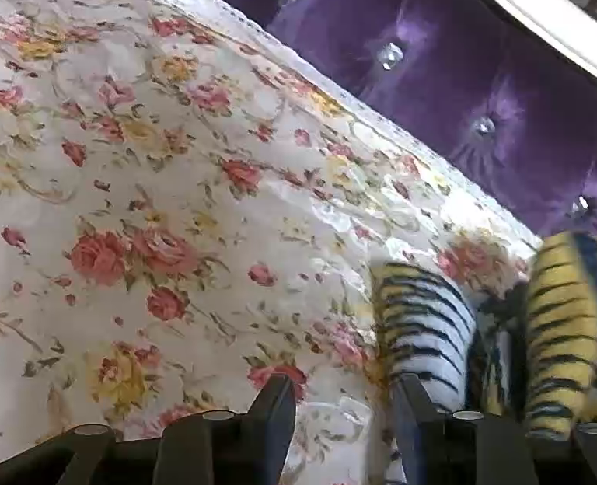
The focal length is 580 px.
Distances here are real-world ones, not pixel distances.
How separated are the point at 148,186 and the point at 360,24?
0.243m

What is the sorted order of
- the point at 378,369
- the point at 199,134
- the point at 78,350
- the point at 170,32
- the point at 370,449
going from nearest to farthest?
1. the point at 78,350
2. the point at 370,449
3. the point at 378,369
4. the point at 199,134
5. the point at 170,32

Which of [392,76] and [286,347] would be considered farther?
[392,76]

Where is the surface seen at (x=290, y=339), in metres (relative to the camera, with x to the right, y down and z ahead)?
(-0.004, 0.040, 0.239)

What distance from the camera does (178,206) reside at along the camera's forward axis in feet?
0.848

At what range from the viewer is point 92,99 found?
27.6 cm

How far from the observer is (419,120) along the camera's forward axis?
1.414 ft

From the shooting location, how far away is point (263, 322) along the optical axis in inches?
9.37

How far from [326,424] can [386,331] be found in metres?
0.059

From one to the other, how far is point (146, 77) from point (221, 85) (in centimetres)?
5.0

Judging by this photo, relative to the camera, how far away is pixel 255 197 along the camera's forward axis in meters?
0.291

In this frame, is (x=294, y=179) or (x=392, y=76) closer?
(x=294, y=179)

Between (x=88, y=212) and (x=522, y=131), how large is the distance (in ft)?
1.048

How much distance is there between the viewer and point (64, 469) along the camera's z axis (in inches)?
3.31

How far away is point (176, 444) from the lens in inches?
3.52

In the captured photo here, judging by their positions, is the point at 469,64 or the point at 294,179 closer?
the point at 294,179

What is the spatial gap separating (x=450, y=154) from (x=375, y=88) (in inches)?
3.01

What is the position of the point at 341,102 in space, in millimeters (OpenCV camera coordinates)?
(29, -98, 398)

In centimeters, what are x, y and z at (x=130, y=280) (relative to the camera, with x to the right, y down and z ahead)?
(-6.5, 1.5, 21.8)

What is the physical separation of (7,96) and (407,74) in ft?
0.956

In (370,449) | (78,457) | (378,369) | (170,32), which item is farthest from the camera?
(170,32)

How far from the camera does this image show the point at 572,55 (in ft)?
1.299

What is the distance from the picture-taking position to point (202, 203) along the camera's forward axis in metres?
0.268
